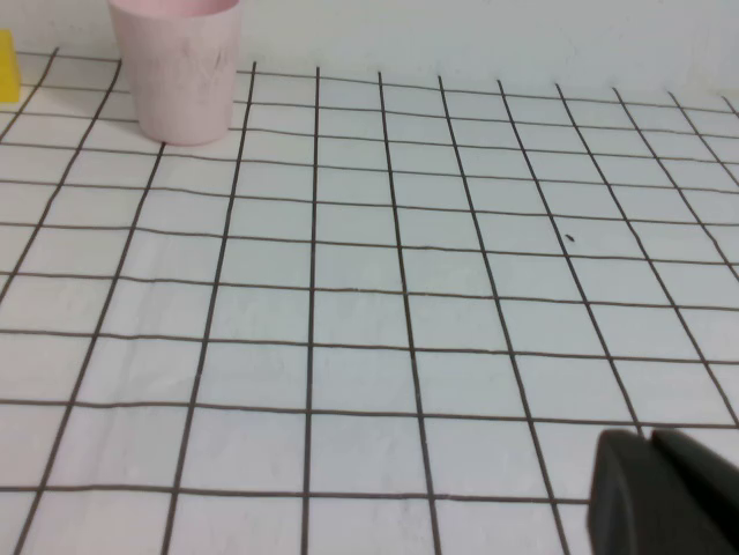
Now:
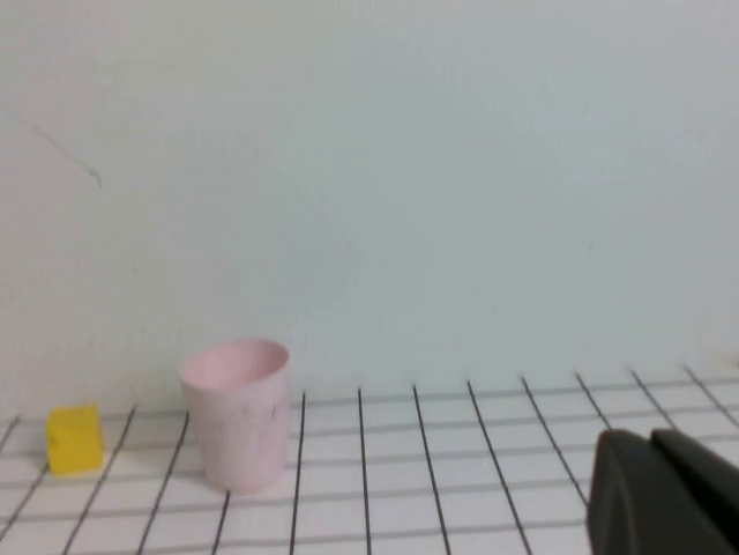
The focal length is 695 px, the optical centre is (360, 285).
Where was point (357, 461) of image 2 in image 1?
[309, 135]
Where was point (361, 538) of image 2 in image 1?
[307, 202]
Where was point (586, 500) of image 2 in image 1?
[544, 197]
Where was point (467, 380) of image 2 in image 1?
[438, 76]
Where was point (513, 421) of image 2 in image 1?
[481, 119]
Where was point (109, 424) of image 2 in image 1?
[26, 60]
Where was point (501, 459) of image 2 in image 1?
[463, 153]
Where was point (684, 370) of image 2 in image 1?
[667, 93]
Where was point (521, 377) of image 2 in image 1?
[497, 80]
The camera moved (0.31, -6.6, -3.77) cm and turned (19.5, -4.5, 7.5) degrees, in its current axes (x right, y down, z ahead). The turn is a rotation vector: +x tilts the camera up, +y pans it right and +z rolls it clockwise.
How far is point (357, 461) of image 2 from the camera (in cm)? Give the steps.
Match in image 1: (309, 135)
Lens distortion: small
With the camera's turn undone = (309, 135) rotated by (-19.5, 4.5, -7.5) degrees = (361, 378)
Parallax in y = 378 - 461 = -83 px
Pixels from centre = 378 - 285 = 93 px
Depth = (focal length * move down - pixels from centre * move ahead) / parallax = (695 * (-6.6) - 93 * (-3.77)) / (-83) = (-4587 - (-350.61)) / (-83) = -4236.39 / (-83) = 51.0 cm
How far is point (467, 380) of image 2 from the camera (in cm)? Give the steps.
Match in image 1: (438, 76)
Lens distortion: small
With the camera's turn undone = (438, 76) rotated by (-19.5, 4.5, -7.5) degrees = (478, 306)
Parallax in y = 306 - 380 = -74 px
Pixels from centre = 306 - 285 = 21 px
Depth = (focal length * move down - pixels from centre * move ahead) / parallax = (695 * (-6.6) - 21 * (-3.77)) / (-74) = (-4587 - (-79.17)) / (-74) = -4507.83 / (-74) = 60.9 cm
